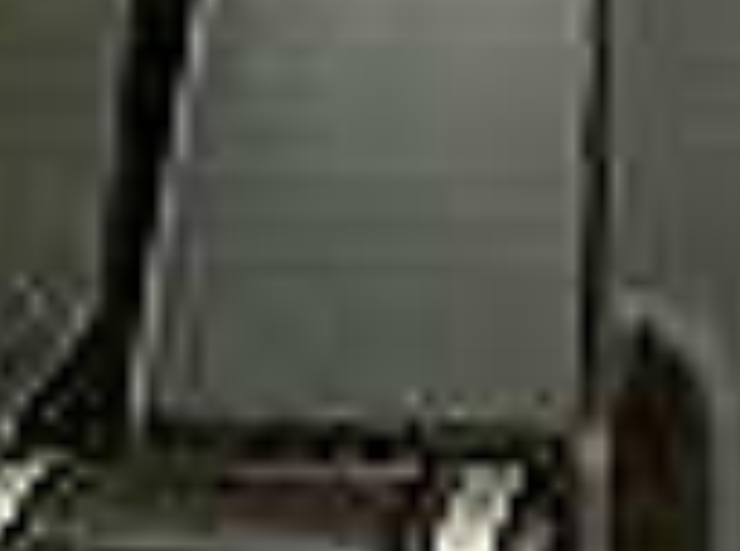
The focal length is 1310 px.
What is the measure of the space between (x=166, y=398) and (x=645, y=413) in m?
0.179

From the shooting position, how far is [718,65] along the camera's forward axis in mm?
429

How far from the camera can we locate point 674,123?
0.429 m

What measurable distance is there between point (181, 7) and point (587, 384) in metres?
0.231

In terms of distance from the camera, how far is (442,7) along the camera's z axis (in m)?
0.506

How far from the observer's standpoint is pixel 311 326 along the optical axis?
0.481 meters

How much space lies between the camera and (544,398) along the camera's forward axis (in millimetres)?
446

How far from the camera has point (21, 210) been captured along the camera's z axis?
50.8 cm

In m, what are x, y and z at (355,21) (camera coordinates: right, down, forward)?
(-0.006, -0.100, 0.516)

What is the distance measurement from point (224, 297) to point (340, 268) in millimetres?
47

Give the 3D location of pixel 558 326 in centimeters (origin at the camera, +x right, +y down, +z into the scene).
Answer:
(6.3, 1.7, 45.2)

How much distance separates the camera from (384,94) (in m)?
0.503

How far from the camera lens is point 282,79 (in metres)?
0.518

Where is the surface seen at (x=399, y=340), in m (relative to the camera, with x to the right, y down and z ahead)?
(0.010, 0.023, 0.468)

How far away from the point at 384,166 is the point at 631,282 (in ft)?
0.375

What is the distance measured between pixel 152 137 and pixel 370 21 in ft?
0.318

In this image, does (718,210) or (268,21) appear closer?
(718,210)

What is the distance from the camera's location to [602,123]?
464mm

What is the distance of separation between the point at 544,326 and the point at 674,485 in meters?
0.074
